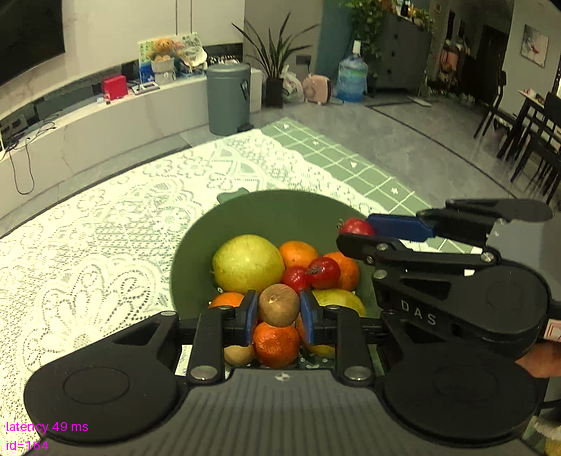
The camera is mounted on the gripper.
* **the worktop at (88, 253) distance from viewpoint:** 292 millimetres
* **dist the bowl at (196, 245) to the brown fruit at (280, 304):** 119 millimetres
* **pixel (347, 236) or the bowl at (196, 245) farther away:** the bowl at (196, 245)
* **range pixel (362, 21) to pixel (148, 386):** 2737 millimetres
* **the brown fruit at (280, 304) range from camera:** 143 millimetres
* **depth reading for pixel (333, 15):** 1681 millimetres
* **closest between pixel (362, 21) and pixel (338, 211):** pixel (338, 211)
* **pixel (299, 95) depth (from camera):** 1836 millimetres
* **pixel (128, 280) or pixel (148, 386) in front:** pixel (148, 386)
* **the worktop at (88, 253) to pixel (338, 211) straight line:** 333 millimetres
